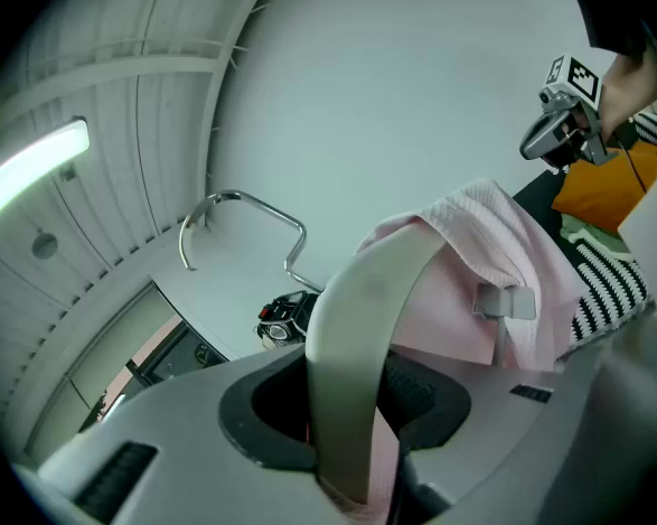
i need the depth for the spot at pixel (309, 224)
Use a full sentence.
The camera sees the spot at pixel (309, 224) at a depth of 134.7 cm.
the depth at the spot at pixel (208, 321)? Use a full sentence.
In this image, the depth of the spot at pixel (208, 321) is roughly 158.1 cm.
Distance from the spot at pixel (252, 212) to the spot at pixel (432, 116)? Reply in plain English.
Straight-line distance, the spot at pixel (432, 116) to the spot at pixel (252, 212): 162.6 cm.
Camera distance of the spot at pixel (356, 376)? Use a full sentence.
The distance from the camera to the spot at pixel (356, 376) is 8.1 cm.
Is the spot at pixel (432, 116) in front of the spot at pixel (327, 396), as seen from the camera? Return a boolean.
false
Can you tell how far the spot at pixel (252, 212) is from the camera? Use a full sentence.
The distance between the camera and the spot at pixel (252, 212) comes out to 158.7 cm.
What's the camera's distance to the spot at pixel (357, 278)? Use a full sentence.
The z-distance from the camera to the spot at pixel (357, 278) is 9.9 cm.
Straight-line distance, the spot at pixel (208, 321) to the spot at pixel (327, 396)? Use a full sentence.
distance from the spot at pixel (208, 321) to the spot at pixel (327, 396) is roughly 206.5 cm
